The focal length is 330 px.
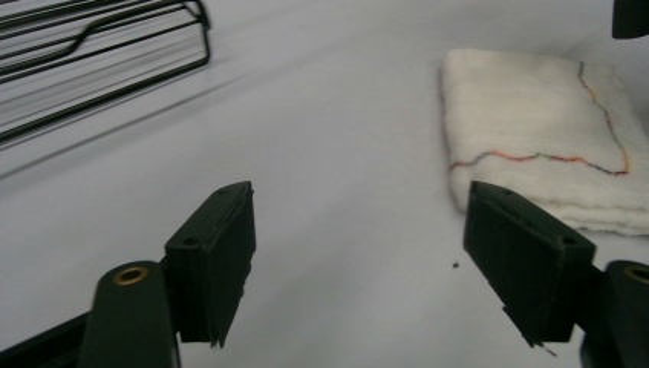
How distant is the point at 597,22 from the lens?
32.6 cm

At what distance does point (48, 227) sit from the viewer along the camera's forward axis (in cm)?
16.0

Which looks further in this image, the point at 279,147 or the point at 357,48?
the point at 357,48

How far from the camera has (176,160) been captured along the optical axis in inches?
7.44

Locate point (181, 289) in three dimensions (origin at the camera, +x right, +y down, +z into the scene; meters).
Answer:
(-0.030, 0.022, 0.069)

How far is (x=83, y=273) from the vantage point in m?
0.150

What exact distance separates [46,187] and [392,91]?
8.53 inches

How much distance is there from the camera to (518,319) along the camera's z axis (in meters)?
0.077

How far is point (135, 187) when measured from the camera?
0.580ft

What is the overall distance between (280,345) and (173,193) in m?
0.096

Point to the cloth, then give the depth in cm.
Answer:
(541, 134), 20.8 cm

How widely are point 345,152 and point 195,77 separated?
118 millimetres

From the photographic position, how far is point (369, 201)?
7.33 inches

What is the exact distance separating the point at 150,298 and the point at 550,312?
8.0 cm

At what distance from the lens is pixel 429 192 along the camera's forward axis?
0.193 meters

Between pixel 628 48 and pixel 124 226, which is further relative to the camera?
pixel 628 48

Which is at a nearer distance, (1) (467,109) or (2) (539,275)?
(2) (539,275)

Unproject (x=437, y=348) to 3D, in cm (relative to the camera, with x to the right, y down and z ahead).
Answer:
(5.0, 7.3, 14.7)
